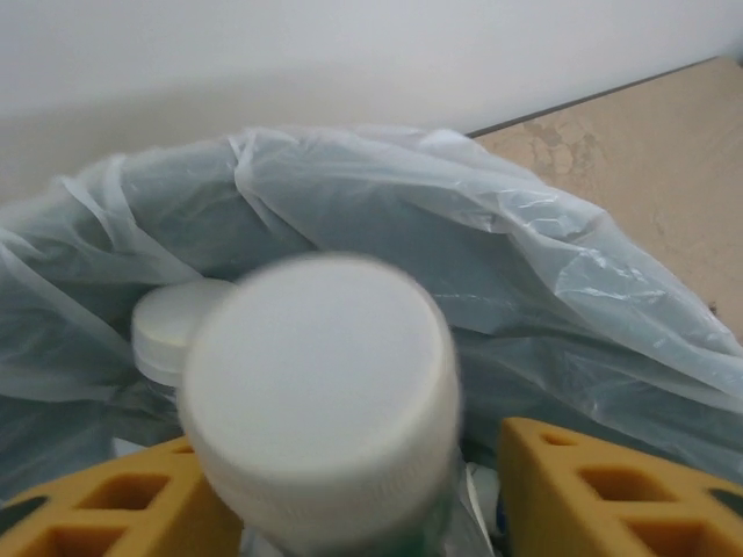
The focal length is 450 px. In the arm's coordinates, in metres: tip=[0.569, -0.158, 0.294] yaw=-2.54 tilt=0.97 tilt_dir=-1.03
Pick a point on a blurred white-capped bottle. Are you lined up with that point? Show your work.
Blurred white-capped bottle: pixel (319, 384)
Spot straight below the gripper: (370, 440)
Error right in the image: about -0.011 m
Error up in the image: about 0.000 m
Image right, in the arm's axes = (cos(yaw), sin(yaw)) = (cos(-2.54), sin(-2.54)) = (-0.824, -0.566)
Image up, in the arm's axes = (-sin(yaw), cos(yaw)) = (0.566, -0.824)
Move = error right * image right + error up * image up = -0.011 * (-0.824, -0.566) + 0.000 * (0.566, -0.824) = (0.009, 0.006) m
New position = tip + move = (0.569, -0.158) + (0.009, 0.006) = (0.578, -0.152) m
Length of the move = sqrt(0.009^2 + 0.006^2) = 0.011 m
Lined up (within 0.02 m)? 0.011 < 0.02, so yes
